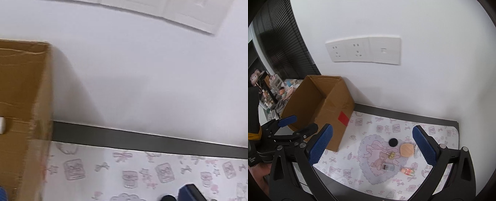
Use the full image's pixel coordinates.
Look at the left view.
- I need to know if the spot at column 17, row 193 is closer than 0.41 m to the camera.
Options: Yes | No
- Yes
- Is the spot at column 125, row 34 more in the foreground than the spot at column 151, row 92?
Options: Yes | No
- Yes
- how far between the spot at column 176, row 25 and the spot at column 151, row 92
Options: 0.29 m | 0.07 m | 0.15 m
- 0.15 m
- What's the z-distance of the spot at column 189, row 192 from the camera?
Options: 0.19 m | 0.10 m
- 0.10 m
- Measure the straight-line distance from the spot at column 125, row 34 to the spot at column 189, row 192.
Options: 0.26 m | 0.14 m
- 0.26 m
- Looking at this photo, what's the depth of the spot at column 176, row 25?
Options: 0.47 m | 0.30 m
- 0.30 m
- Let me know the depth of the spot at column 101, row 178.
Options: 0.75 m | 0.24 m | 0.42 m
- 0.42 m
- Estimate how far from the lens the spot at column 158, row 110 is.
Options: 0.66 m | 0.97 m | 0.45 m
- 0.45 m
